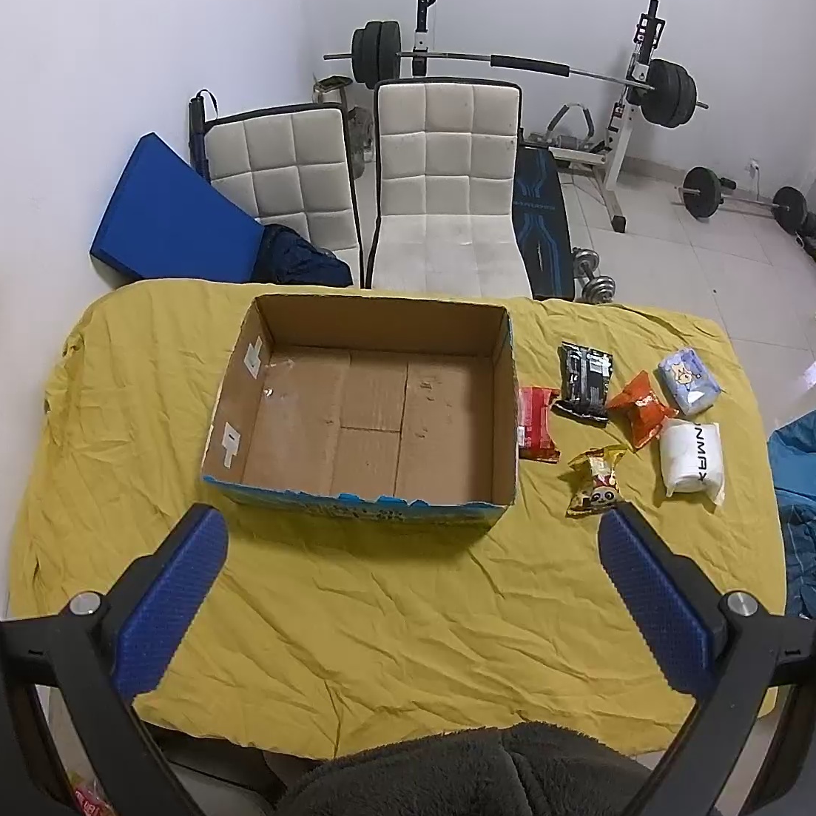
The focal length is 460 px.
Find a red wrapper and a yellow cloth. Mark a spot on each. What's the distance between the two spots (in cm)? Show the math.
Red wrapper: at (536, 444), depth ≈ 57.3 cm
Yellow cloth: at (334, 637), depth ≈ 45.7 cm
Gap across the image ≈ 33.0 cm
Depth gap = 57.3 - 45.7 = 11.6 cm
Distance = √(gap across the image² + depth gap²) = √(33.0² + 11.6²) = 35.0 cm
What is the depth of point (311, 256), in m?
1.14
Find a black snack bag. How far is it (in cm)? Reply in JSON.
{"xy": [585, 367], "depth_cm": 64.5}
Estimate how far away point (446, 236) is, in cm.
126.3
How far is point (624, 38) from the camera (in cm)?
153.5
